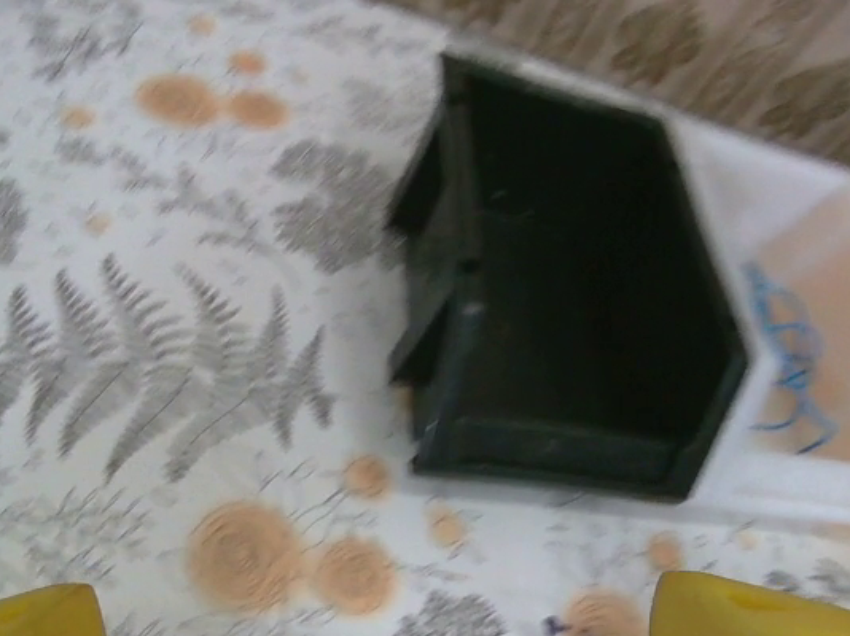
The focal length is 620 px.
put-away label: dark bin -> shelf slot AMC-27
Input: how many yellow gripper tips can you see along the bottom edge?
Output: there are two, one in each bottom corner.
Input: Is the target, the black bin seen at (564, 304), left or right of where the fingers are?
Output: Right
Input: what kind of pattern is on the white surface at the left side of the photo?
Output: it has grey fern and leaf prints with orange-tan round shapes.
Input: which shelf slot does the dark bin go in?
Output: slot AMC-27
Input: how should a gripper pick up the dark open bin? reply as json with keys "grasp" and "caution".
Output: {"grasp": "pinch one of the thin side walls near the rim", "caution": "lift slowly so it doesn't tip or swing"}
